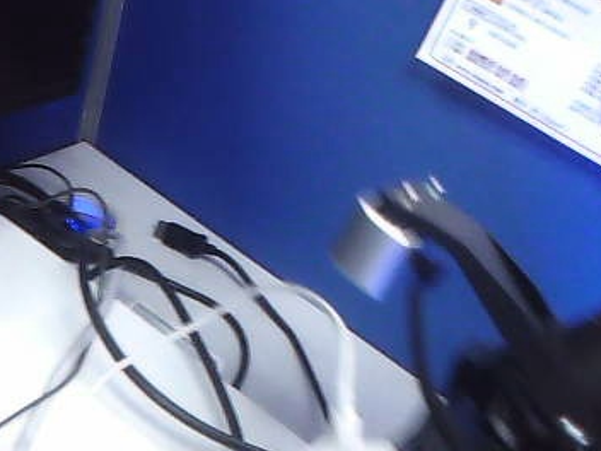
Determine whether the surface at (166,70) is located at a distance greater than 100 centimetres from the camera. no
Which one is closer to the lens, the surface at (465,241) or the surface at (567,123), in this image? the surface at (465,241)
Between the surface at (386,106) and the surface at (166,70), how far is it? approx. 20.8 centimetres
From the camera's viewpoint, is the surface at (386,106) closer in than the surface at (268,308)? yes
